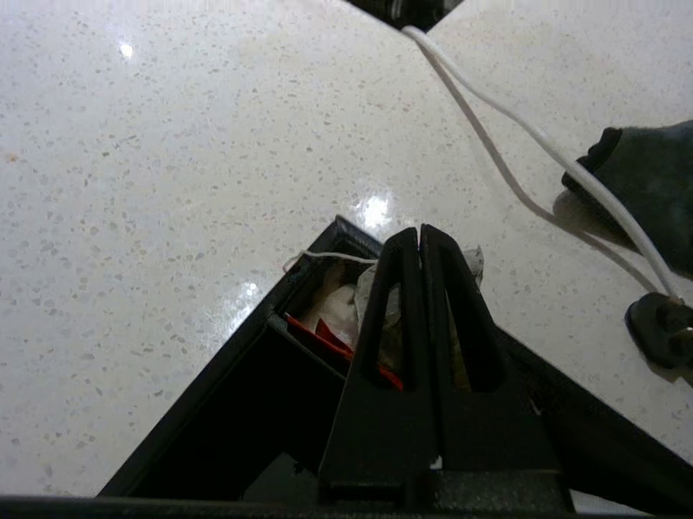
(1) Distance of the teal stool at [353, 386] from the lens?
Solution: No teal stool in view, so I can't say.
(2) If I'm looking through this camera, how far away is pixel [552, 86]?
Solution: The depth is 34.8 cm.
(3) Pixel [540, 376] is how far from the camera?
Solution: The camera is 13.7 cm from pixel [540, 376].
